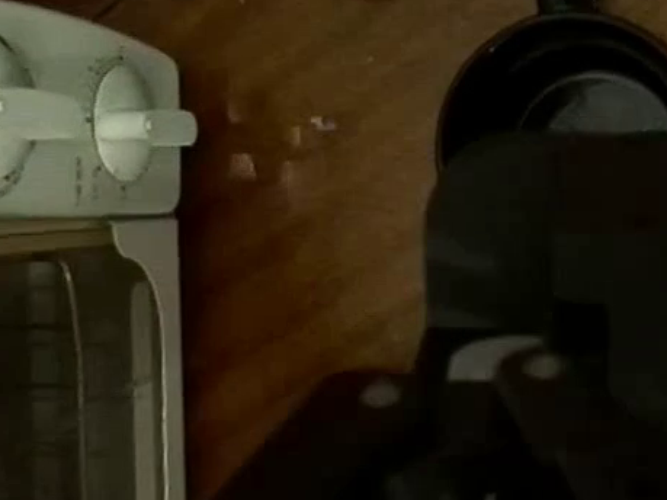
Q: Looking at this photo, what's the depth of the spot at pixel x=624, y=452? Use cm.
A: 9.9 cm
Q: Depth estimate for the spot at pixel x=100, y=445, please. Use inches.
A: 16.0 in
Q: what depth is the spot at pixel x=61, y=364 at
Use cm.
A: 39.0 cm
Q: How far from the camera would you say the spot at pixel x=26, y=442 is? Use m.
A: 0.397 m
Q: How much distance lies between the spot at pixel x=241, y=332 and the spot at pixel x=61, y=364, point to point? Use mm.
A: 76 mm
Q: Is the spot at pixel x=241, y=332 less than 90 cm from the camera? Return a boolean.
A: true
